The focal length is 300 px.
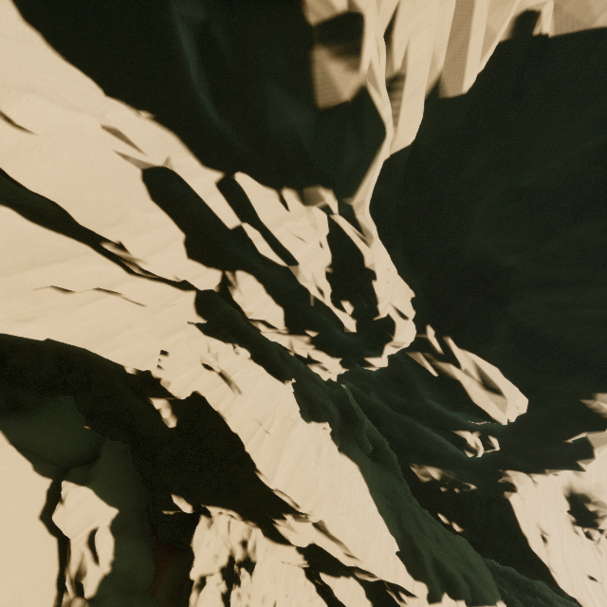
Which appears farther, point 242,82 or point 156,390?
point 156,390

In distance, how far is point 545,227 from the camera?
1525 cm

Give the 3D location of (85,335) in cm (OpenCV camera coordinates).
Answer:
(-583, 85, 813)

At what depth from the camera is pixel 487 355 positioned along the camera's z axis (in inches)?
716

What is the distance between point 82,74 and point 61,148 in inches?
75.3

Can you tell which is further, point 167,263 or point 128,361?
point 167,263

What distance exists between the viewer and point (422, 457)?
22.4m

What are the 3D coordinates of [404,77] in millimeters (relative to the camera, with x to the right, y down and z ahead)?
(2990, -6696, 8984)

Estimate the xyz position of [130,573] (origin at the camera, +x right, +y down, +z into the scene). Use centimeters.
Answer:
(-747, 1164, 1309)

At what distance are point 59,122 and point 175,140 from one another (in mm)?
2762

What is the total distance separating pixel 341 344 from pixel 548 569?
1664 centimetres

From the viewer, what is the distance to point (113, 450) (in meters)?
17.6

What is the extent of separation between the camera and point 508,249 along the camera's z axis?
54.8 ft

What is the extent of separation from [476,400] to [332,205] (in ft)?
40.0

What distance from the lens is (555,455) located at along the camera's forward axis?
19.5 m

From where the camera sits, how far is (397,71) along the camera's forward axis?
8.84 metres

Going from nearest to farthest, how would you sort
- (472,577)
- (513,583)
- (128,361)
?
1. (128,361)
2. (472,577)
3. (513,583)

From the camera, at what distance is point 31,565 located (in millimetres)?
12047

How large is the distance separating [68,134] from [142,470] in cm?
1498

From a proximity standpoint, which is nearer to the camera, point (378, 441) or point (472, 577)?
point (472, 577)

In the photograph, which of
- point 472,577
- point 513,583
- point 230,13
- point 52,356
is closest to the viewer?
point 230,13

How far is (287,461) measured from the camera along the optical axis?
1376 cm

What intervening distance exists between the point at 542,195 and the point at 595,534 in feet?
73.9
